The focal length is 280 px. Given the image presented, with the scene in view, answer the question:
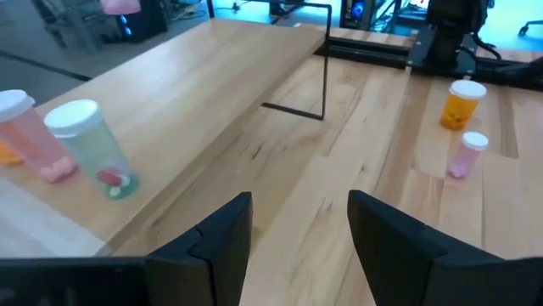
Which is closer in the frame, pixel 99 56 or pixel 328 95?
pixel 328 95

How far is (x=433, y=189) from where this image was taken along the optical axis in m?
0.354

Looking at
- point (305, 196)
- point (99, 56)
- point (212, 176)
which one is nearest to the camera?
point (305, 196)

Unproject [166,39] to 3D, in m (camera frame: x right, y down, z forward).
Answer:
(-1.176, -1.269, 2.986)

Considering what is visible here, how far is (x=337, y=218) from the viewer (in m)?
0.331

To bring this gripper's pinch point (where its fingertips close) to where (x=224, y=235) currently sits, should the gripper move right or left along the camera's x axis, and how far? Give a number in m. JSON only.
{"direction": "left", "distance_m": 0.023}

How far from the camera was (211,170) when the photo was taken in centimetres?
40.2

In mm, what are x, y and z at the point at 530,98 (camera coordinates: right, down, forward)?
(458, -103, 486)

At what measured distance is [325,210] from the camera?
0.341 metres

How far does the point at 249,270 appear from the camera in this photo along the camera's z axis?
291 mm

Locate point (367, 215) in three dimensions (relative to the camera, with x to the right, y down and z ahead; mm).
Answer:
(30, 19, 87)

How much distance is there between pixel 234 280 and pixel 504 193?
402mm

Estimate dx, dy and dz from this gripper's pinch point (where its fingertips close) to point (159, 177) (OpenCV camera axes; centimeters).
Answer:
(-9.1, -0.4, 8.5)

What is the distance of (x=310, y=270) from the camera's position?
0.942 feet

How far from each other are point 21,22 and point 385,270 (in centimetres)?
493.4

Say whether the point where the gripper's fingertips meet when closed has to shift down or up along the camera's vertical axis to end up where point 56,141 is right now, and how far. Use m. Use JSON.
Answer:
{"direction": "up", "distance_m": 0.029}

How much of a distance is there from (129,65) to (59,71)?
305.1 centimetres

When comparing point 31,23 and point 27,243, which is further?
point 31,23

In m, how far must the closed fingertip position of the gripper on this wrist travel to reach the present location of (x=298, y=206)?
0.243

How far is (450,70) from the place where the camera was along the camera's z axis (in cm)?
53.6

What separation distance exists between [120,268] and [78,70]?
128.81 inches

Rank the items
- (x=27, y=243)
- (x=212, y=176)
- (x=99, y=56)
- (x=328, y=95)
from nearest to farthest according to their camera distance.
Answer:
(x=27, y=243), (x=212, y=176), (x=328, y=95), (x=99, y=56)

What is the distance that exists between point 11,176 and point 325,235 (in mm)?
288

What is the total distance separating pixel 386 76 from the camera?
1.876 feet

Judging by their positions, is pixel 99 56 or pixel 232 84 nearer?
pixel 232 84

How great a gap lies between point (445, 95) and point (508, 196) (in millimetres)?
237

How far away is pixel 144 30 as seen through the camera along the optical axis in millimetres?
2976
